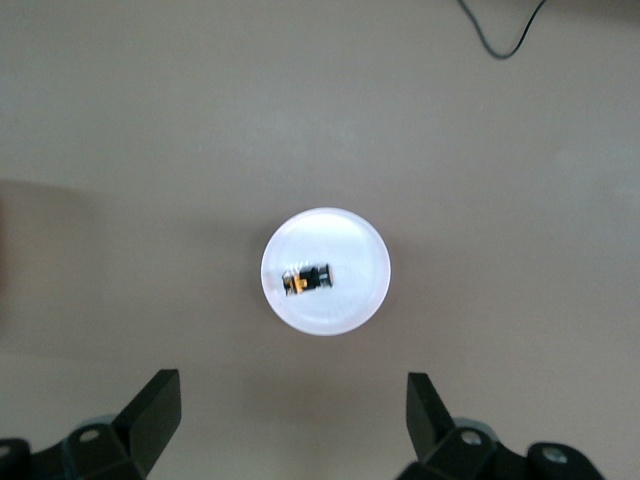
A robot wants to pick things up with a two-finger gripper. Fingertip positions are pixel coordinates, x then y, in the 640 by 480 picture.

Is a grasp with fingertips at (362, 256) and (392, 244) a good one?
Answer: Yes

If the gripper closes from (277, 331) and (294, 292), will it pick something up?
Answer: No

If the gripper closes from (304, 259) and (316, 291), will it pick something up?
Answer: Yes

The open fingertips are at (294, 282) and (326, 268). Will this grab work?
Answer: No

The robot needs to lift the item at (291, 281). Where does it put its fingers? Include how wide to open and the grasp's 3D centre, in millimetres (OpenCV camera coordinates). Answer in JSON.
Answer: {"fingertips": [[304, 260], [311, 292]], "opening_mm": 49, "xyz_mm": [-21, 51, 564]}

